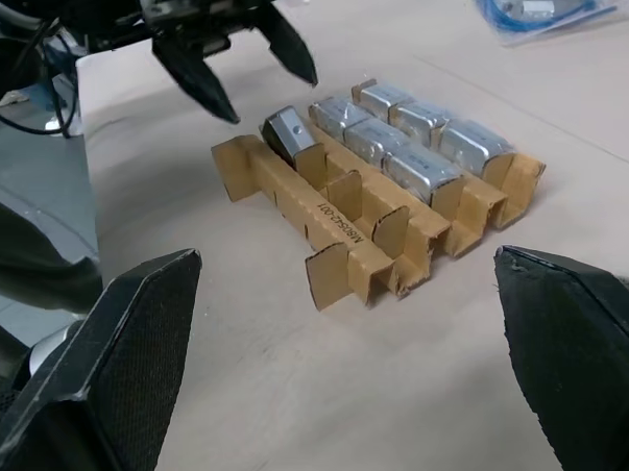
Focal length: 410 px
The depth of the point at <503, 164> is 26.5 cm.
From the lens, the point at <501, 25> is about 47.3 cm away.
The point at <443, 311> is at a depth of 23.6 cm.
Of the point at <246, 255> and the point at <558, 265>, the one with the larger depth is the point at <246, 255>.
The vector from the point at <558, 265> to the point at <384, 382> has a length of 15.3 cm.
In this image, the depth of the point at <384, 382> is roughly 21.2 cm.
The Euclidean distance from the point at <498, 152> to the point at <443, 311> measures 10.8 cm.
